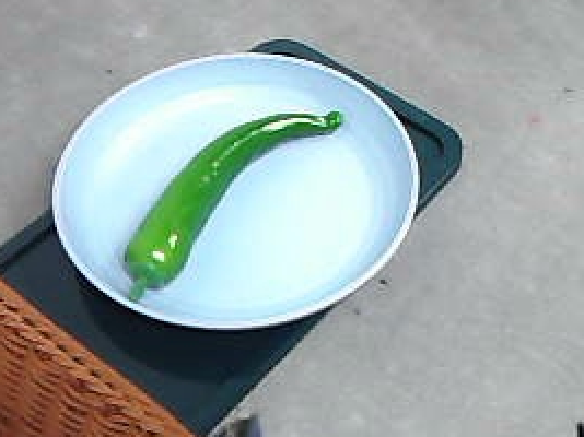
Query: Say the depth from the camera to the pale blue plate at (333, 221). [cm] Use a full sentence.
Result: In camera coordinates, the pale blue plate at (333, 221) has a depth of 57.2 cm.
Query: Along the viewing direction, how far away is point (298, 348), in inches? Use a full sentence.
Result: Looking through the camera, point (298, 348) is about 20.7 in away.
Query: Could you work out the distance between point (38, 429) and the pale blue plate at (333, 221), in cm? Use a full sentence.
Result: The 3D distance between point (38, 429) and the pale blue plate at (333, 221) comes to 19.2 cm.
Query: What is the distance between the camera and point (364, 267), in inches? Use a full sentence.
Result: The distance between the lens and point (364, 267) is 21.3 in.
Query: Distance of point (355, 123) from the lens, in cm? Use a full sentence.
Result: Measured from the camera, point (355, 123) is 61.6 cm away.
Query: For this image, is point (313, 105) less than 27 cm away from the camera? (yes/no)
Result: no
